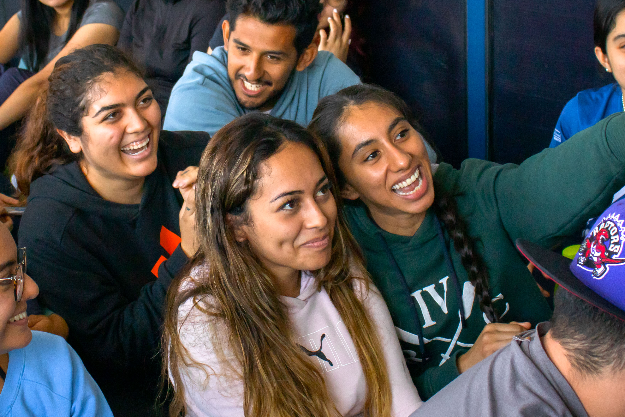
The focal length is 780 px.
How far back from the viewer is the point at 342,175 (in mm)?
1808

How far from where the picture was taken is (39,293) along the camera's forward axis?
185 centimetres

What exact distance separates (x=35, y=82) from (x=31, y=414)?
253cm

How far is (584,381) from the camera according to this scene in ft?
3.29

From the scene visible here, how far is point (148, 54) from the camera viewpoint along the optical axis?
3.52 metres

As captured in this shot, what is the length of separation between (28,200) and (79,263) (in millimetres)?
267

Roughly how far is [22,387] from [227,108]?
1.33 meters

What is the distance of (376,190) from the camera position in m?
1.76

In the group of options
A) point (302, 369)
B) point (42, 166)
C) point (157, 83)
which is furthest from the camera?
point (157, 83)

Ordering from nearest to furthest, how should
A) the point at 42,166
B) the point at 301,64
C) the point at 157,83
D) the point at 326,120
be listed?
the point at 326,120
the point at 42,166
the point at 301,64
the point at 157,83

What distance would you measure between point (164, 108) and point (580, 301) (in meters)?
2.55

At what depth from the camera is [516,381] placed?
101 centimetres

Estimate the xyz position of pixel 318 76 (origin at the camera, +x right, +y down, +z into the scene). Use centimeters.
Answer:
(2, -46, 272)

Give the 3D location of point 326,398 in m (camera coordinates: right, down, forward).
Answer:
(0.03, 0.38, 1.56)

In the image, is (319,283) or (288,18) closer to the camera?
(319,283)

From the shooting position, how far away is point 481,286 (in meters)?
1.76

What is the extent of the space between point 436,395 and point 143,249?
3.89 feet

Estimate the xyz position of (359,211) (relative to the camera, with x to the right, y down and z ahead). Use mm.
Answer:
(112, 6, 1852)

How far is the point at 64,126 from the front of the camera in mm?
2095

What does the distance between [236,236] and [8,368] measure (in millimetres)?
514

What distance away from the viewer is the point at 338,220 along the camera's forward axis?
1.70 m

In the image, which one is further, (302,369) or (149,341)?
(149,341)

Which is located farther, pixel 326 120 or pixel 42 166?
pixel 42 166
